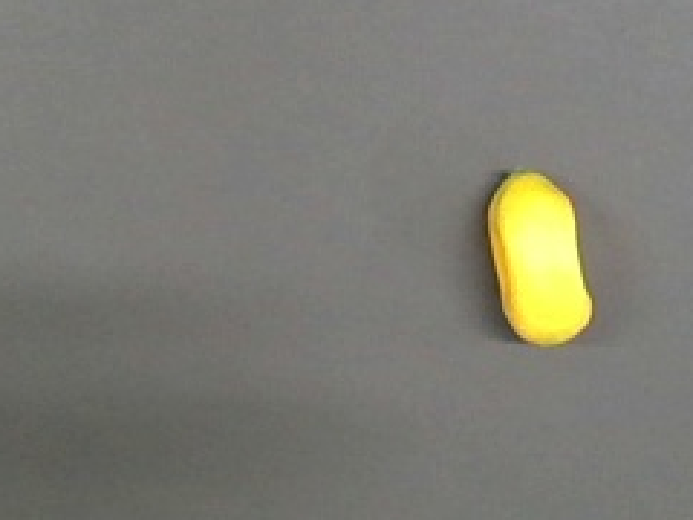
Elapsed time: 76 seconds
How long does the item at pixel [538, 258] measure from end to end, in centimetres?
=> About 8.6 centimeters
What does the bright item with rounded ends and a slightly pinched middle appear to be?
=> A yellow peanut-shaped object
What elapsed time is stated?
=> The stated elapsed time is 76 seconds.
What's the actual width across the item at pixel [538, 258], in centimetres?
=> About 4.3 centimeters
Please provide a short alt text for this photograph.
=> A single yellow object rests on a plain grey surface.
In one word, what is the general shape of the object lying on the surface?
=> Oblong
